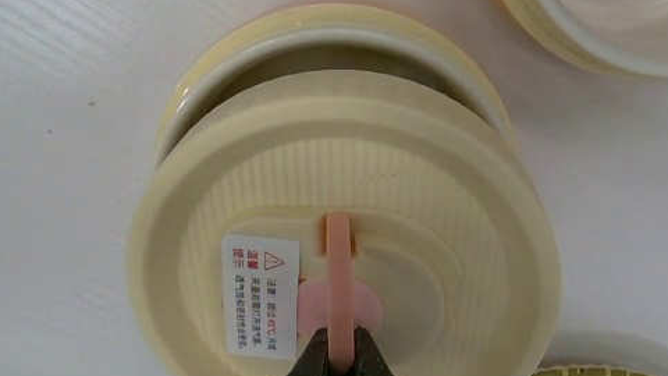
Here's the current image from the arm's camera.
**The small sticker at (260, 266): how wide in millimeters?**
20

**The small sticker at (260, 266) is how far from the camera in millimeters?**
141

